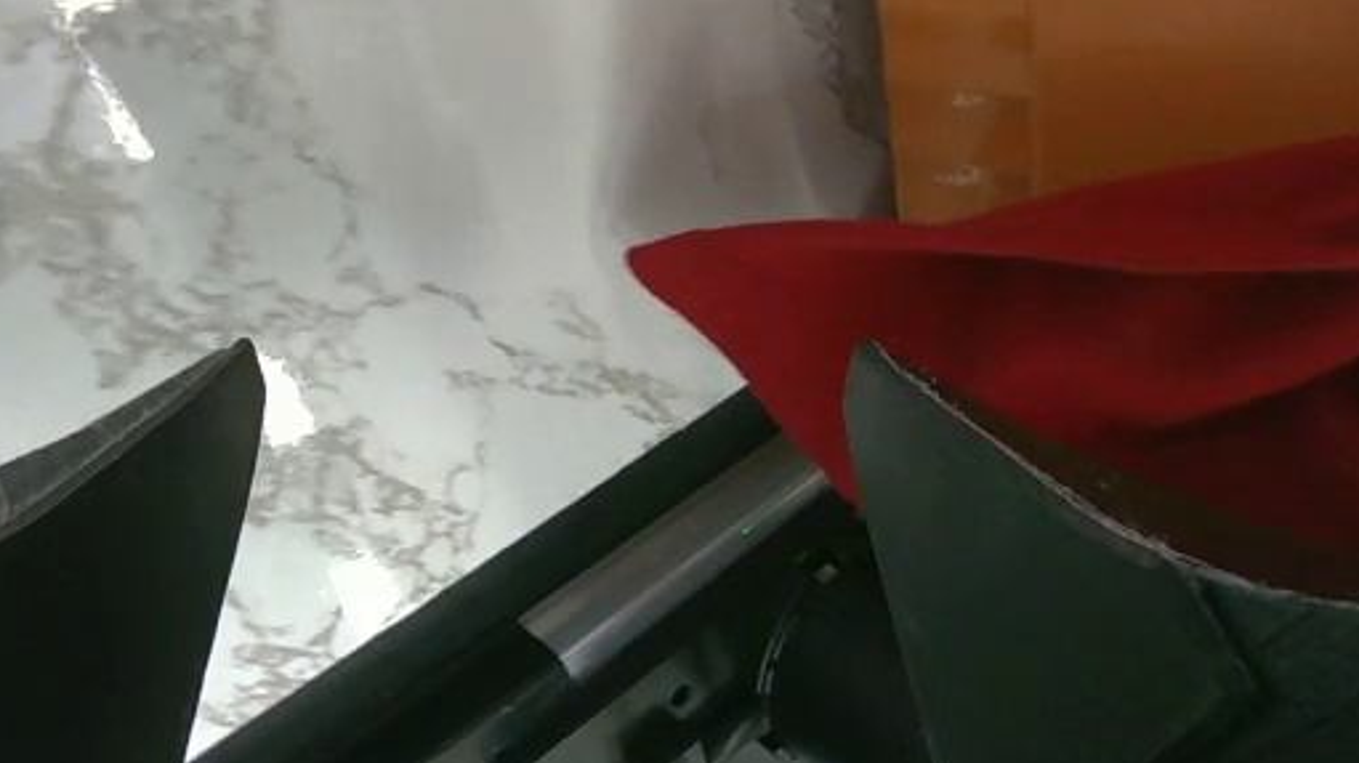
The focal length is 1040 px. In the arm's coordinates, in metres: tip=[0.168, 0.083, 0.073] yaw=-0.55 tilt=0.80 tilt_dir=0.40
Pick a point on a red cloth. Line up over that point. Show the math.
Red cloth: pixel (1203, 323)
Going straight down, the gripper lands at: (374, 267)
Offset right in the picture ≈ 0.093 m
Offset up in the picture ≈ 0.004 m
Picture right, in the arm's axes = (cos(yaw), sin(yaw)) = (cos(-0.55), sin(-0.55)) = (0.853, -0.523)
Picture up, in the arm's axes = (-sin(yaw), cos(yaw)) = (0.523, 0.853)
Move = offset right × picture right + offset up × picture up = 0.093 × (0.853, -0.523) + 0.004 × (0.523, 0.853) = (0.081, -0.045) m
New position = tip + move = (0.168, 0.083) + (0.081, -0.045) = (0.249, 0.038) m
Distance to move = √(0.081² + (-0.045)²) = 0.093 m
Lined up to begin with (within 0.02 m)? 0.093 ≥ 0.02, so no
